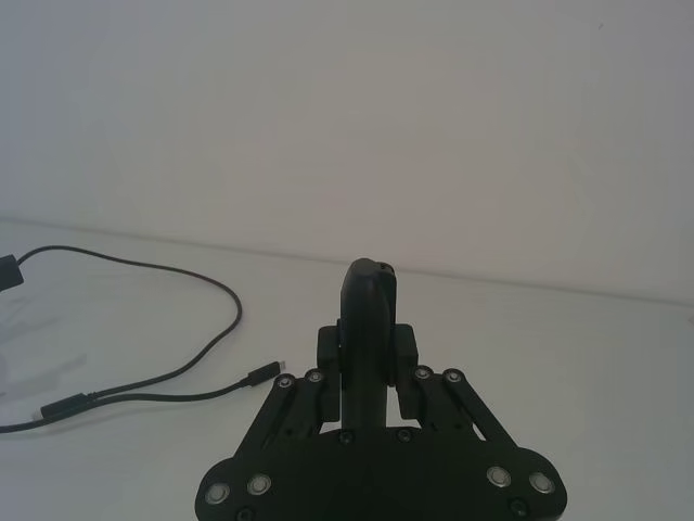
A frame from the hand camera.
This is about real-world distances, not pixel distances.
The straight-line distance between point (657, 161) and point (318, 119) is 14 in.
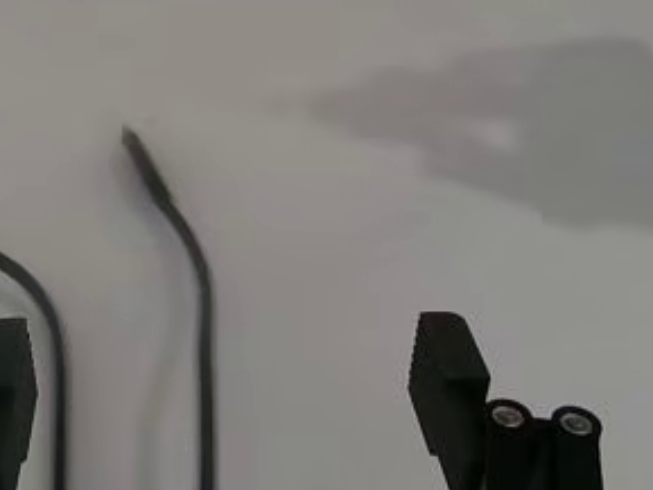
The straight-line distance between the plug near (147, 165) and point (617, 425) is 7 in.
